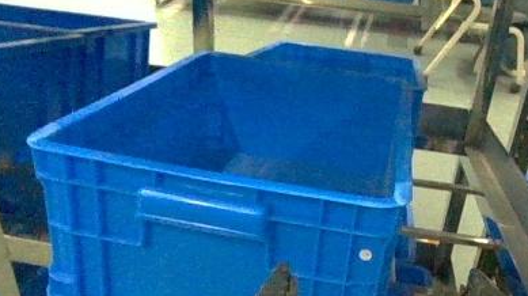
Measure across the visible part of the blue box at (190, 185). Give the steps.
Physical span ≈ 31.6 cm
Edge pixels: (33, 155), (397, 225)
Span in the image = √((397 − 33)² + (225 − 155)²) = 371 px
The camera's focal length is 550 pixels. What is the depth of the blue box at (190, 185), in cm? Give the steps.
Distance = focal length × physical span ÷ span in the image = 550 × 31.6 ÷ 371 = 46.8 cm
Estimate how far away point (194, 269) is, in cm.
46.4
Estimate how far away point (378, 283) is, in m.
0.454
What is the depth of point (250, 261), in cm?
45.2
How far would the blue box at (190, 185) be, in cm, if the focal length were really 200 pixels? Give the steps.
Distance = focal length × physical span ÷ span in the image = 200 × 31.6 ÷ 371 = 17.0 cm
